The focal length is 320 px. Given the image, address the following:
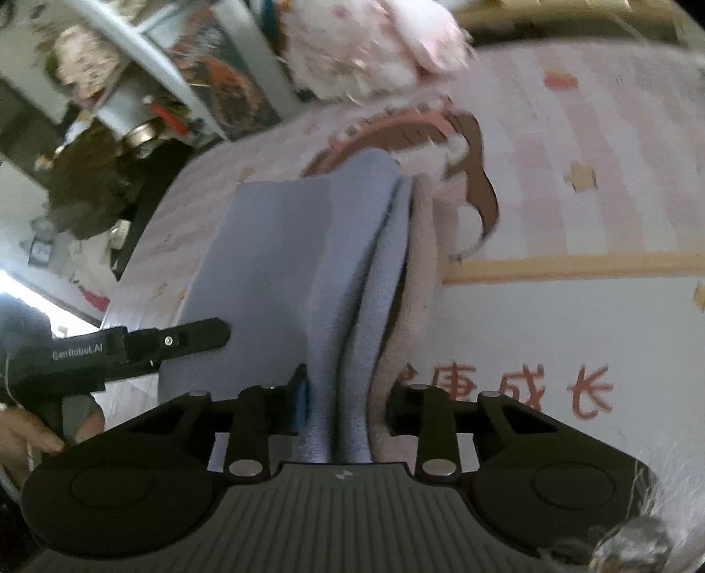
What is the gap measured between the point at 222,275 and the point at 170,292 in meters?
0.238

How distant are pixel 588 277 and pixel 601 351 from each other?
0.042 metres

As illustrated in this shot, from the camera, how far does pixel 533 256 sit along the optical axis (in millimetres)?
164

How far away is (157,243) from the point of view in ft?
1.684

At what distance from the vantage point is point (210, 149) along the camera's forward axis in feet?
1.983

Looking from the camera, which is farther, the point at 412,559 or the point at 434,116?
the point at 434,116

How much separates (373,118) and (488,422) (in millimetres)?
334

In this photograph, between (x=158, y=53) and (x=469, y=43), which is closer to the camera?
(x=469, y=43)

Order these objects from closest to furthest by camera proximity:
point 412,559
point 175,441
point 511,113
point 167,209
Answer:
point 412,559
point 175,441
point 511,113
point 167,209

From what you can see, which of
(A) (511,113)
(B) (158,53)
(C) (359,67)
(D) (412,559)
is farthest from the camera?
(B) (158,53)

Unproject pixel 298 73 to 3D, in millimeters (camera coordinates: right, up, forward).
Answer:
(-60, 306, 382)

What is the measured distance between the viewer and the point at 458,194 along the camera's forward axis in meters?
0.214

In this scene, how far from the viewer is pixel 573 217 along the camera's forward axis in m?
0.158

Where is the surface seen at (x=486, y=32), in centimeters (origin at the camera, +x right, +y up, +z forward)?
(18.2, 32.5, 28.3)

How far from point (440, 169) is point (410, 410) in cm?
20.2

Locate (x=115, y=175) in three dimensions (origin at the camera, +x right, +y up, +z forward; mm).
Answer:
(-513, 267, 583)

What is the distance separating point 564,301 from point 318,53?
0.372 meters

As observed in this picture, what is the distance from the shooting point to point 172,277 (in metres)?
0.404

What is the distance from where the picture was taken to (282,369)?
0.498ft

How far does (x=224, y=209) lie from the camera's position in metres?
0.409

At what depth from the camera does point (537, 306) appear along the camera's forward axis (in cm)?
15.2

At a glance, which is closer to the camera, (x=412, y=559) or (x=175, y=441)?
(x=412, y=559)

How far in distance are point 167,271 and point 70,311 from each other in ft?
8.610
